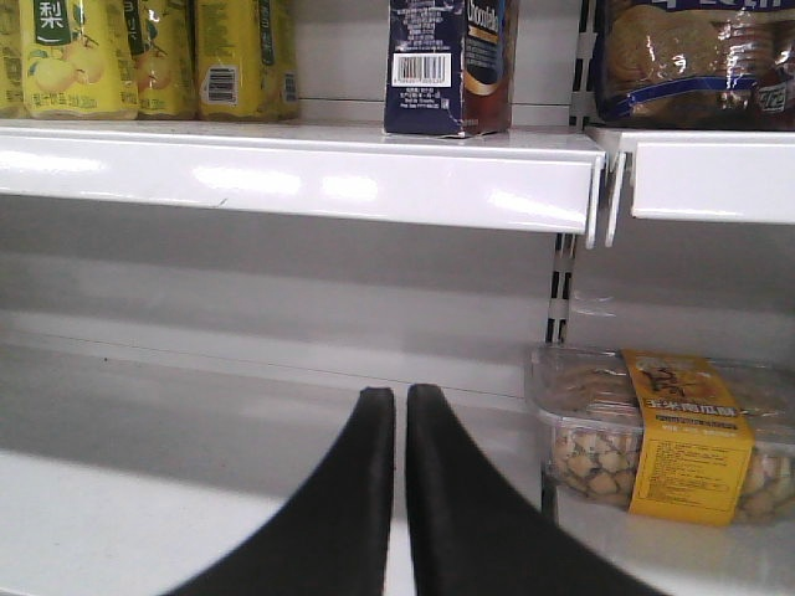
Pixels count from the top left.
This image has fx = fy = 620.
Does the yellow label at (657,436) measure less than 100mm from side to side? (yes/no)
Yes
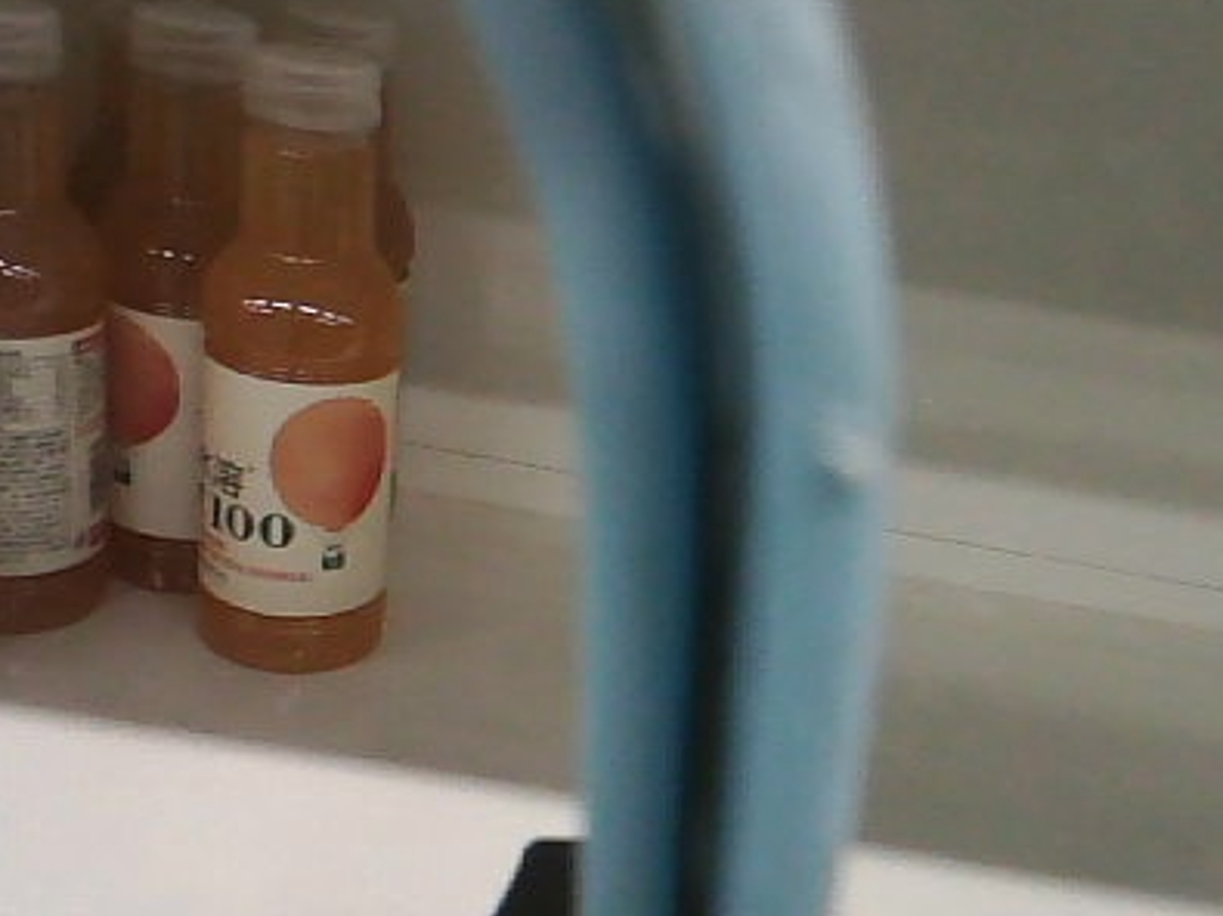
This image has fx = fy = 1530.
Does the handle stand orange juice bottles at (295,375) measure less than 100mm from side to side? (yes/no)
Yes
